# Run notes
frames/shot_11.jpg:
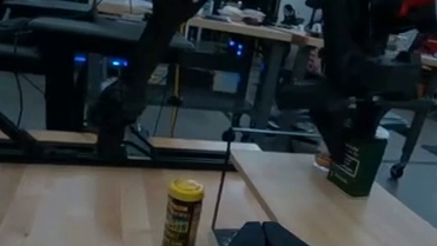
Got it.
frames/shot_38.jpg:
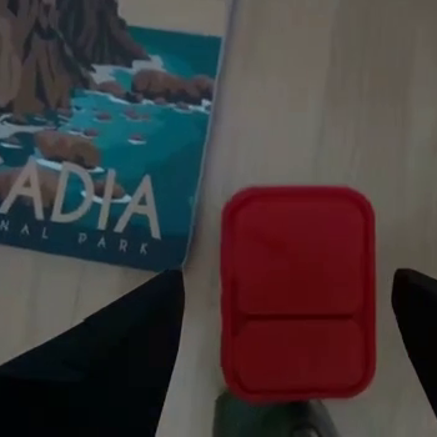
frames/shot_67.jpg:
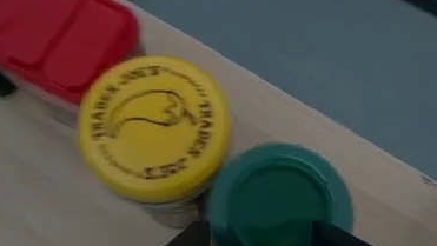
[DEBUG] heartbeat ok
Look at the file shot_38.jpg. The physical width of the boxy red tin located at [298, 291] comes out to 46 millimeters.
